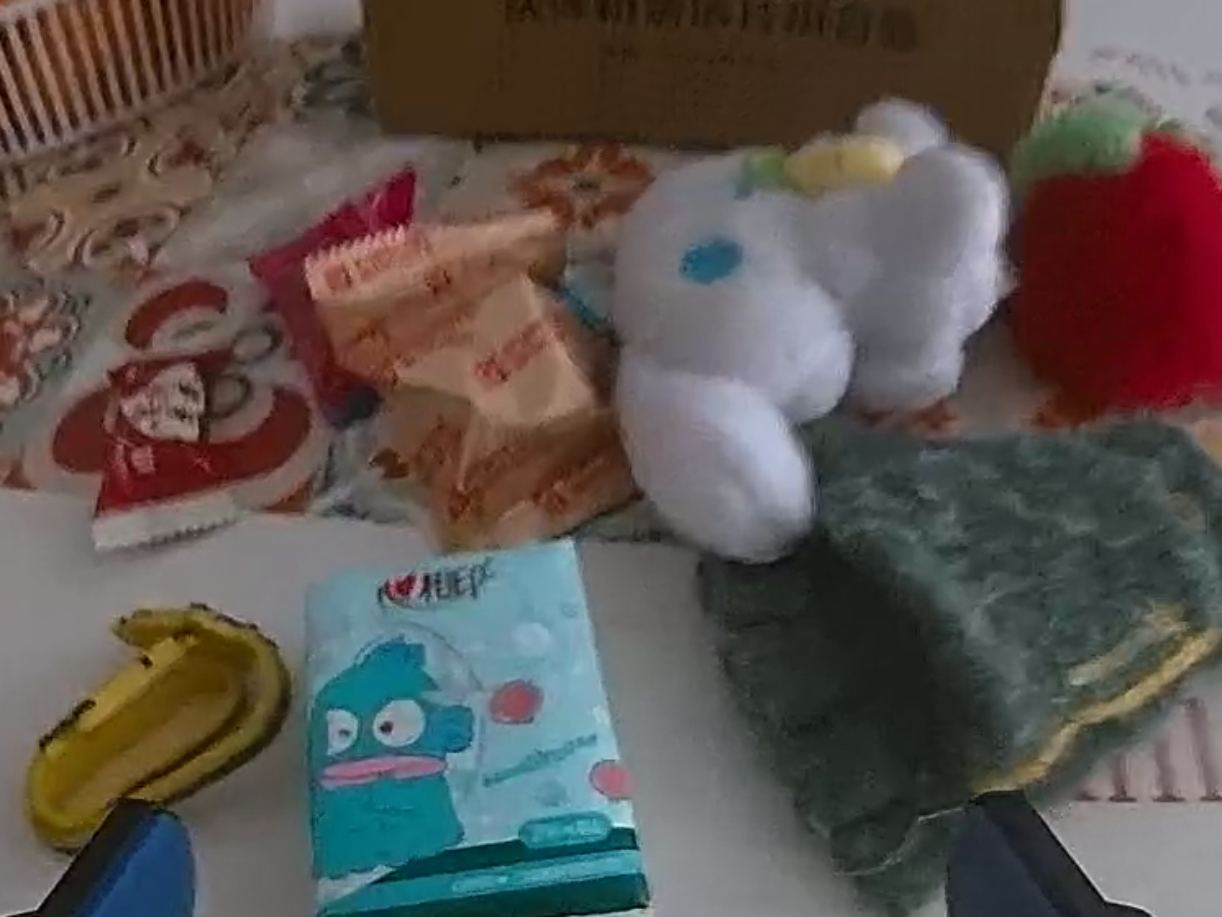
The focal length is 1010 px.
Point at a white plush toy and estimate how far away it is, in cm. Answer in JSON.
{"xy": [783, 286], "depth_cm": 20.2}
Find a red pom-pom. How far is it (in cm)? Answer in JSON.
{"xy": [1139, 271], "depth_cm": 21.2}
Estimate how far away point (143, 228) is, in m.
0.32
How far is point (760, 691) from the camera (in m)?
0.18
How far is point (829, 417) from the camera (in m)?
0.22
